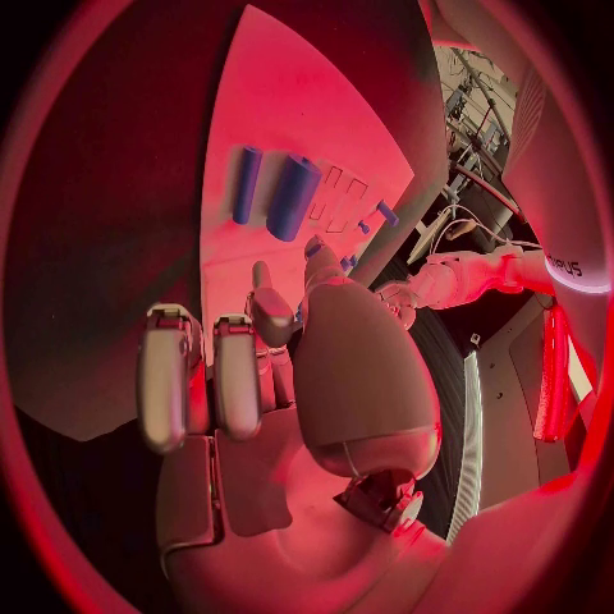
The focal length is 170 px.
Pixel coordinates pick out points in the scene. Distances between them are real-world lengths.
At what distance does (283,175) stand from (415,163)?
308 millimetres

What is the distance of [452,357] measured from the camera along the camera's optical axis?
202.3 cm

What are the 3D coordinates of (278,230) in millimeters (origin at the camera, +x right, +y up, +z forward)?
(-22, 54, 148)

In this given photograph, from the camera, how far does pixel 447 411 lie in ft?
4.412

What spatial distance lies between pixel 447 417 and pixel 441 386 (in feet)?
0.941

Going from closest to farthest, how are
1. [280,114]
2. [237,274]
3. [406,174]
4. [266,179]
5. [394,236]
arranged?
1. [280,114]
2. [266,179]
3. [237,274]
4. [406,174]
5. [394,236]

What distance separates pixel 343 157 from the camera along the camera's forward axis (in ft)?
0.527

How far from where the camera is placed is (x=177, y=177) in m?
0.087

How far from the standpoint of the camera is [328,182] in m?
0.159

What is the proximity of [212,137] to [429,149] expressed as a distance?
40.7cm

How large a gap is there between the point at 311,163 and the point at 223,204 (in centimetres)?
8.0

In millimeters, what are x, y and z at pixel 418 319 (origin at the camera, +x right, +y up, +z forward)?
(1406, -122, 1814)

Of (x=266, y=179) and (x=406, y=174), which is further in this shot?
(x=406, y=174)

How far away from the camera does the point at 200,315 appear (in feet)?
0.661

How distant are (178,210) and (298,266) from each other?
0.186m

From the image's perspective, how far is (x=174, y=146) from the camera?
73 mm

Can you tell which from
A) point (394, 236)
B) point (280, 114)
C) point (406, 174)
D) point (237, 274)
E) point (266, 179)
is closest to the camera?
point (280, 114)

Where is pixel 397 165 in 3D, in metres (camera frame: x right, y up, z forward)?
(0.158, 0.190, 0.228)

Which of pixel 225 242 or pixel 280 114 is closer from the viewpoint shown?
pixel 280 114

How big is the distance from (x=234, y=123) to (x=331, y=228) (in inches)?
6.09

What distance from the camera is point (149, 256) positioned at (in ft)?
0.354

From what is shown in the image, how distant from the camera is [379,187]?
0.241m

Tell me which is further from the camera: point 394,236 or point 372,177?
point 394,236
